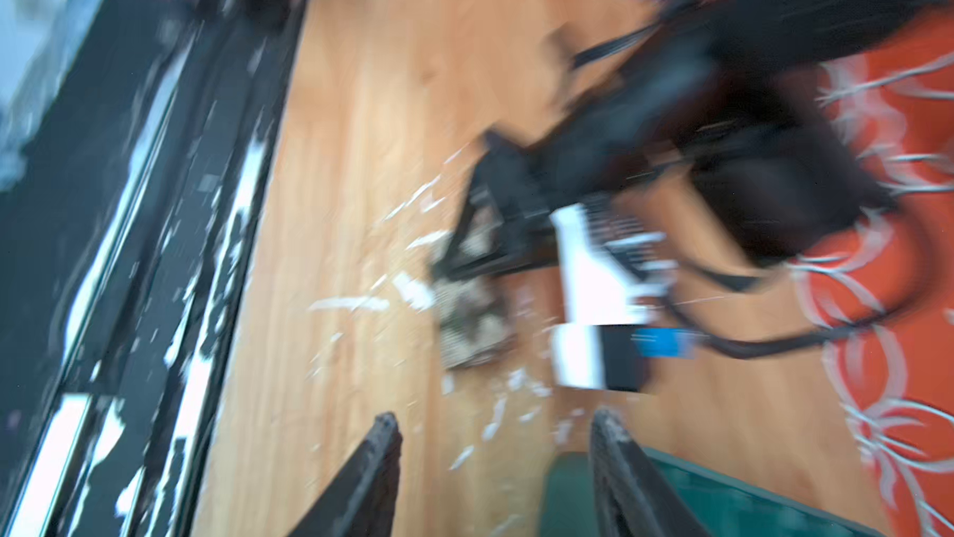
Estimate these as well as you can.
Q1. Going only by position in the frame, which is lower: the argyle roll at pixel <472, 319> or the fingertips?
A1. the fingertips

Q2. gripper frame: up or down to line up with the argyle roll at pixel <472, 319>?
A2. down

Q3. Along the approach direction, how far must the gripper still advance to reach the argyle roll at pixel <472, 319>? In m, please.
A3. 0.129 m

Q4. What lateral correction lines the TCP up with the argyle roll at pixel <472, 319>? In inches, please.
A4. 0.6 in left

